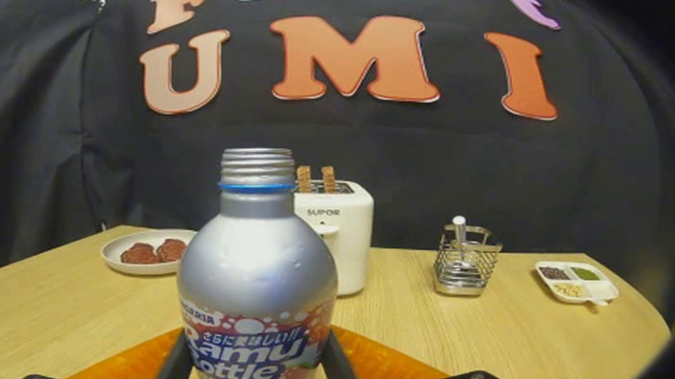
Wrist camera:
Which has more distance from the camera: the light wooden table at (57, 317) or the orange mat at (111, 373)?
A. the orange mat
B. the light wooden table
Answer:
B
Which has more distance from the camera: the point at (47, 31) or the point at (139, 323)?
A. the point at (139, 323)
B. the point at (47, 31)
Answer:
B
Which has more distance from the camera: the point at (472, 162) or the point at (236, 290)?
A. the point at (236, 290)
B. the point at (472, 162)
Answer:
B
